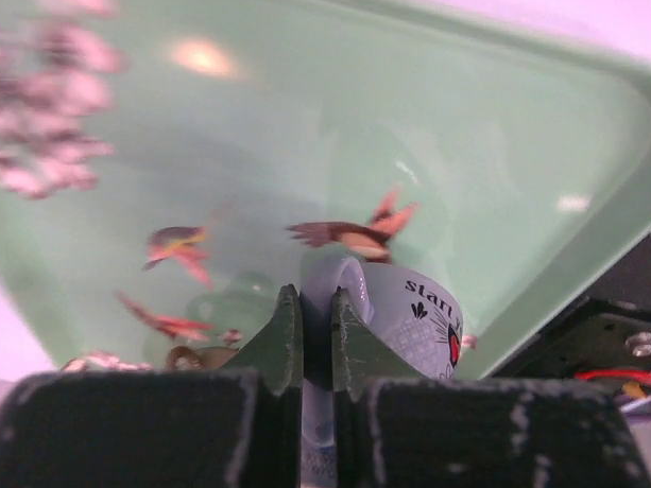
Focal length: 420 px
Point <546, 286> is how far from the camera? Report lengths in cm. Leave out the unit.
20.9

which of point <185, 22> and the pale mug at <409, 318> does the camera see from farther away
pale mug at <409, 318>

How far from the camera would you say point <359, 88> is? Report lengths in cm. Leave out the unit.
15.1

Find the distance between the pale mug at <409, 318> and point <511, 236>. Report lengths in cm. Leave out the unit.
6.9

